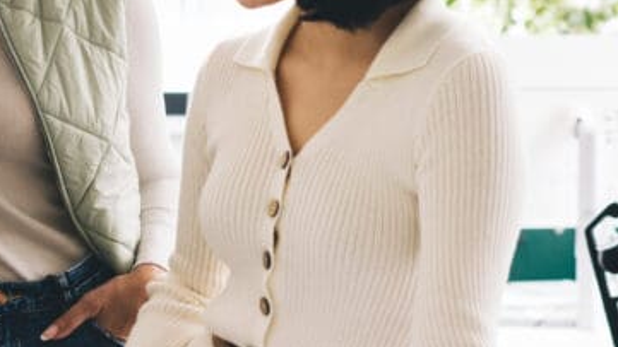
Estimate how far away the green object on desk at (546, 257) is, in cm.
347.9
